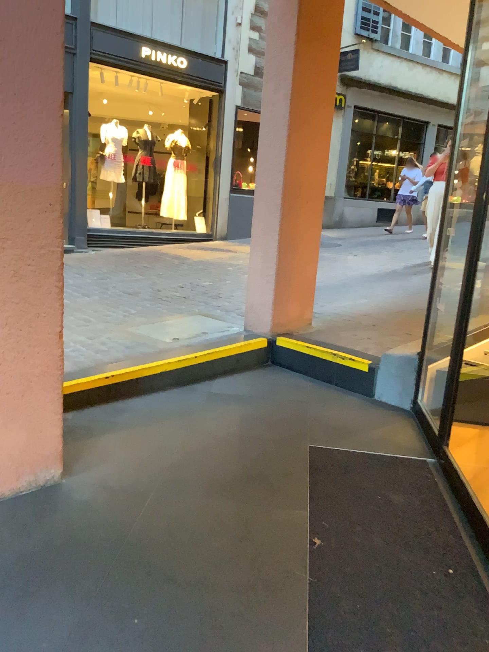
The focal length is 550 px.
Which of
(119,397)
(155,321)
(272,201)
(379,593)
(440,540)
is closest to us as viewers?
(379,593)

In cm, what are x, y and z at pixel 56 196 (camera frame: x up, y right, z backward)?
(42, -65, -189)

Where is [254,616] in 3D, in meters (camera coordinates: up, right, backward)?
(-0.82, 0.03, -1.50)

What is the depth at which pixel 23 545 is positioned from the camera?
5.67 feet

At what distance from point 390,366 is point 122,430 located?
1602 millimetres

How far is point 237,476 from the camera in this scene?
2271 mm

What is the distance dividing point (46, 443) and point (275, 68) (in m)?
2.80

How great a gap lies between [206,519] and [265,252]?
2.37m

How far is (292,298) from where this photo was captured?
13.2 ft

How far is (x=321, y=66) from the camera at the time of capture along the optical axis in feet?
12.1

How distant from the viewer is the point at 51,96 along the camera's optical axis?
1.80 meters

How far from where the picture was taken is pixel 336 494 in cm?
219

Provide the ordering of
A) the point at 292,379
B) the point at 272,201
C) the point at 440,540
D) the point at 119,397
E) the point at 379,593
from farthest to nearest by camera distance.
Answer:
the point at 272,201 → the point at 292,379 → the point at 119,397 → the point at 440,540 → the point at 379,593

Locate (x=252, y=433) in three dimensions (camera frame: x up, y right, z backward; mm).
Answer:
(-568, 43, -2717)

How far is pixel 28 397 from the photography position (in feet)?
6.45

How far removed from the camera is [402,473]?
2.39m

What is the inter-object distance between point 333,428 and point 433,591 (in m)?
1.22

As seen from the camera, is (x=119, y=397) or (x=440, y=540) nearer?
(x=440, y=540)

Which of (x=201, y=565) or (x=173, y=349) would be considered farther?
(x=173, y=349)

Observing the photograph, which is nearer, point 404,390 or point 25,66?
point 25,66

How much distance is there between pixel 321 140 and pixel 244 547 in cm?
285

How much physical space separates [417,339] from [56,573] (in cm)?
287

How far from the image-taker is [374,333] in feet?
13.0
